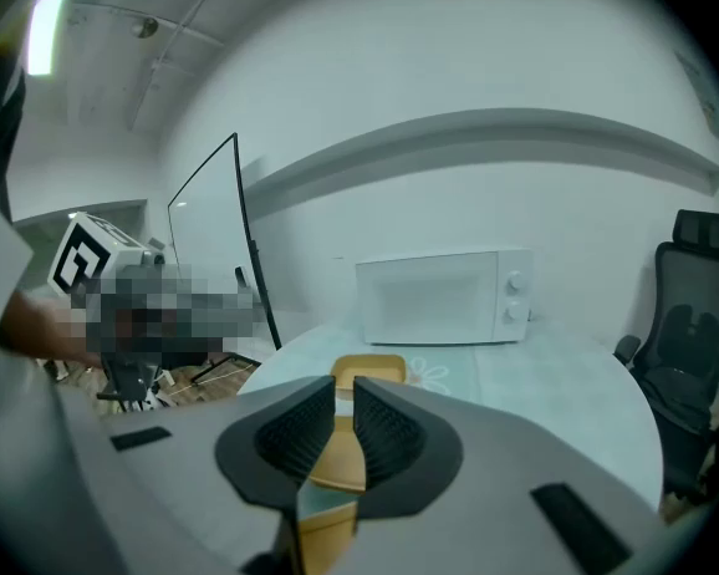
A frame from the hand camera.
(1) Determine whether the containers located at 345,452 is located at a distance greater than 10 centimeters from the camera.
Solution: Yes.
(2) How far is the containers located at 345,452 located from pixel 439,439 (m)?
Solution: 0.292 meters.
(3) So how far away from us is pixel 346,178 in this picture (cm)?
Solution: 84.6 centimeters.
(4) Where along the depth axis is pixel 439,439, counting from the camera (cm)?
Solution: 5.0 centimeters.
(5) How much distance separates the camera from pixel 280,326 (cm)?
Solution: 133.9 centimeters.
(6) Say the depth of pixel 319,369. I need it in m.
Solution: 0.483 meters.
